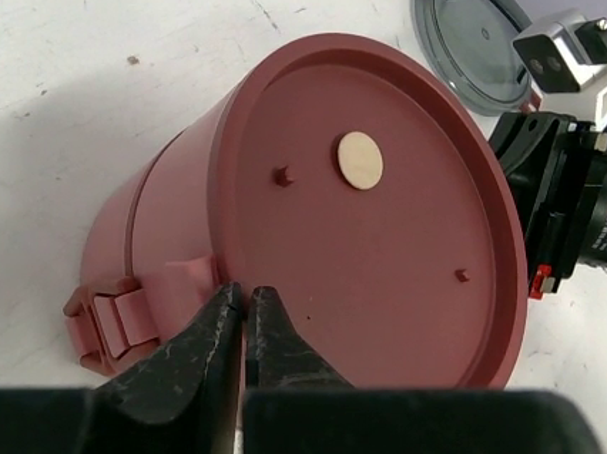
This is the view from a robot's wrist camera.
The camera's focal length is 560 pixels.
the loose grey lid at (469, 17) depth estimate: 19.6 inches
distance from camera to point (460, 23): 19.3 inches
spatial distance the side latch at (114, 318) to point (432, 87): 5.9 inches
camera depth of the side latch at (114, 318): 7.6 inches
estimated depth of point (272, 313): 4.7 inches
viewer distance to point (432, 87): 8.8 inches
